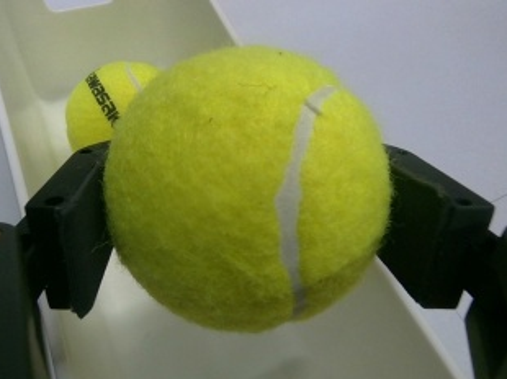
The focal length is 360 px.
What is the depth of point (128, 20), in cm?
22.0
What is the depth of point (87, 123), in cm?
16.5
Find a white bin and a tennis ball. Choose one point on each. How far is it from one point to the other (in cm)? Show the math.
White bin: at (367, 347), depth ≈ 12.7 cm
Tennis ball: at (247, 187), depth ≈ 5.4 cm
Gap in the image plane ≈ 7.5 cm
Depth gap = 12.7 - 5.4 = 7.3 cm
Straight-line distance = sqrt(gap in the image plane^2 + depth gap^2) = sqrt(7.5^2 + 7.3^2) = 10.5 cm
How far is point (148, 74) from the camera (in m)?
0.17
